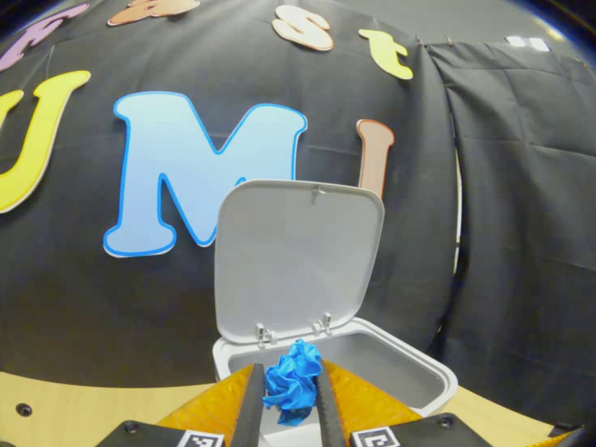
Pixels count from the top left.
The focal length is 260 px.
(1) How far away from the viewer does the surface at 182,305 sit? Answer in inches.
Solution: It's 16.6 in away.
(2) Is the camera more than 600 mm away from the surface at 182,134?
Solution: no
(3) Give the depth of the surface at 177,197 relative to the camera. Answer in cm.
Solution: Roughly 41.1 cm.
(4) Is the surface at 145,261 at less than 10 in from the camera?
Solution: no
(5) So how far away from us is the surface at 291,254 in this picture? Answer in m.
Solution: About 0.273 m from the camera.
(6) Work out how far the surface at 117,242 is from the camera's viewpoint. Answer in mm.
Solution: Approximately 364 mm.
